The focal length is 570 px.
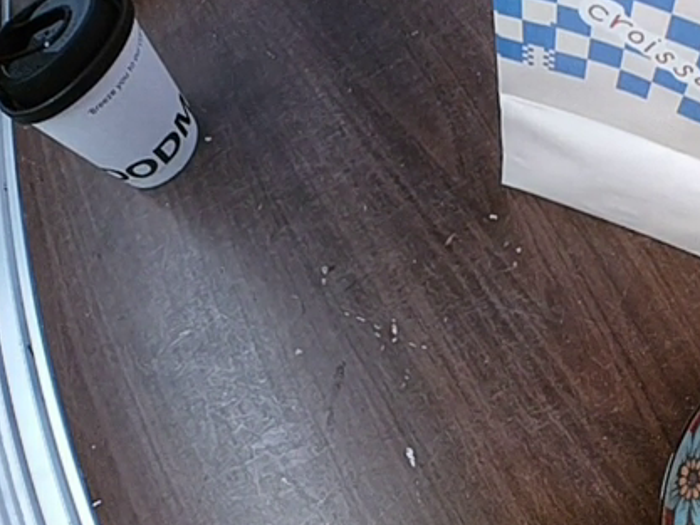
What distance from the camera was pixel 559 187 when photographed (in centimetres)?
25.5

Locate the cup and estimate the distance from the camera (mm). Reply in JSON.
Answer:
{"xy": [120, 96], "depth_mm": 268}

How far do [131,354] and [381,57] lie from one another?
229 mm

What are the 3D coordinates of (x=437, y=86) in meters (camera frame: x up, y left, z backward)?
(0.101, -0.049, -0.314)

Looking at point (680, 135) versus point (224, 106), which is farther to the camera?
point (224, 106)

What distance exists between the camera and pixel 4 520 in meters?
0.297

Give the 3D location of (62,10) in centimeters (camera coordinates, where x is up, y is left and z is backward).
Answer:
(12.5, 14.5, -24.2)

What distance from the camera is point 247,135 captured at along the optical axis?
0.337 metres

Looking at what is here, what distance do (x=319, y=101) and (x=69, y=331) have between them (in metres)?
0.210

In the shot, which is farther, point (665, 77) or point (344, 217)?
point (344, 217)

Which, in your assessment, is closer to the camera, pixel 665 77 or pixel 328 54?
pixel 665 77

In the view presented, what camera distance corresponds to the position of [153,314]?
0.314m

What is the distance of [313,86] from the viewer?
336 millimetres

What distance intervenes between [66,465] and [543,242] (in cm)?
29.8

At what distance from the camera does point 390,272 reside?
11.25 inches

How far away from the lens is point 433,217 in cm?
28.9

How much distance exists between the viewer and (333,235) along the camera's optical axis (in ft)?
0.985

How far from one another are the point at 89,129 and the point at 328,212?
0.136 meters
